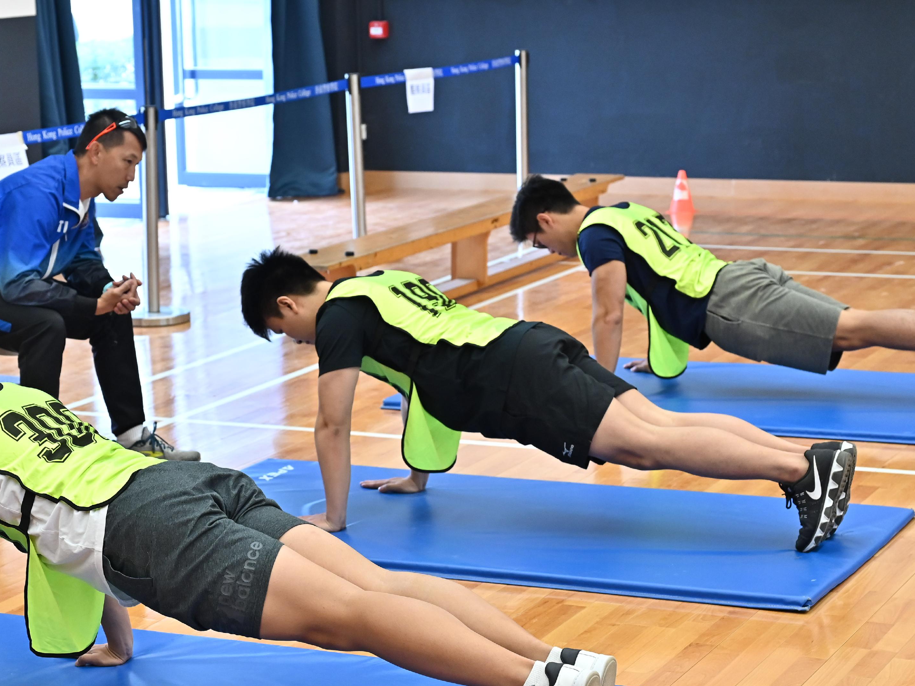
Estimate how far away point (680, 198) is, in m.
9.219
